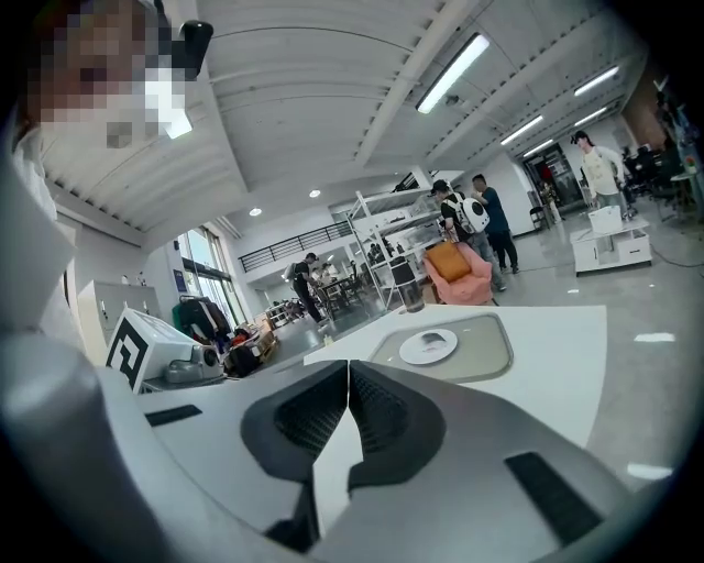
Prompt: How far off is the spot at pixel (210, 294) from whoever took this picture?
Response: 393.8 cm

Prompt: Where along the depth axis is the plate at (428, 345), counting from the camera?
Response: 40.1 cm

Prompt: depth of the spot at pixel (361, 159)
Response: 248.9 cm

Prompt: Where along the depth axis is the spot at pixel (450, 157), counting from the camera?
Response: 330.1 cm

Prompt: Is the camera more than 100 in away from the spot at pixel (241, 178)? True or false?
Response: False

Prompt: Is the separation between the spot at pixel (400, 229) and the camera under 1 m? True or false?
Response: False

